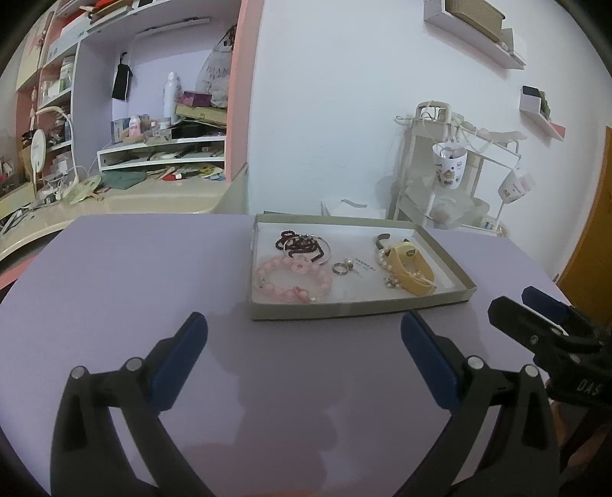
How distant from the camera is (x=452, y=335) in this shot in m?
0.225

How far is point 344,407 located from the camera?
15.6cm

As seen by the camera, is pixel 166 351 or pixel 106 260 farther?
pixel 106 260

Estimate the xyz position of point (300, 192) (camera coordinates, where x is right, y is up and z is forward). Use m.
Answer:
(-0.018, 0.219, 0.877)

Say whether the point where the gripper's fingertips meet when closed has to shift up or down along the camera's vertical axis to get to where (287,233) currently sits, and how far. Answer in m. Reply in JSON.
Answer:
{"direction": "up", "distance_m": 0.061}

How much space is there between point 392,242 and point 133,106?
3.233 feet

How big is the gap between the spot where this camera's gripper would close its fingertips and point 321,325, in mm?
106

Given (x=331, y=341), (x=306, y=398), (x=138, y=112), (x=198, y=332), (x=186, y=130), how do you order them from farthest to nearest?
(x=138, y=112)
(x=186, y=130)
(x=331, y=341)
(x=306, y=398)
(x=198, y=332)

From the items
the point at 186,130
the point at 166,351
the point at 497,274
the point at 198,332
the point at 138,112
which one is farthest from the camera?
the point at 138,112

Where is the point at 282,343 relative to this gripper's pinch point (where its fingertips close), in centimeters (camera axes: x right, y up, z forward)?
(-2.0, -5.3, 7.5)

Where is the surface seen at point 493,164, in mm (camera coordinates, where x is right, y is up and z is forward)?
(878, 400, 780)

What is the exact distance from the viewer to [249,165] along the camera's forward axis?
2.640 ft

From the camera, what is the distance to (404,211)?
801mm

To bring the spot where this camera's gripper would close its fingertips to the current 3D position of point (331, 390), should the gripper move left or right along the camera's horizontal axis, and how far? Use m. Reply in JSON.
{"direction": "right", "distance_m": 0.022}

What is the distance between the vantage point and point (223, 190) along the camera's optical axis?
53.4 cm

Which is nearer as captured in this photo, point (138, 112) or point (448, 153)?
point (448, 153)

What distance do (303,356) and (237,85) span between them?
610 mm

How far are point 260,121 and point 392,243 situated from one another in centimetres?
62.9

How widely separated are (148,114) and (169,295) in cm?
79.9

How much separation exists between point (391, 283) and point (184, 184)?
0.558 meters

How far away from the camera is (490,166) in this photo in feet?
2.583

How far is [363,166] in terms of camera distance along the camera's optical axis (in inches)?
32.74

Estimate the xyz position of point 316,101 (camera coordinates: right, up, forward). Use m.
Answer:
(0.039, 0.509, 0.692)

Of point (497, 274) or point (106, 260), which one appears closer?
point (106, 260)

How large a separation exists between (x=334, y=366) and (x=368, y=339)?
0.160 feet

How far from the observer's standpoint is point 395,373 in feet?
0.609

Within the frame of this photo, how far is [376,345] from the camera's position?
0.213 meters
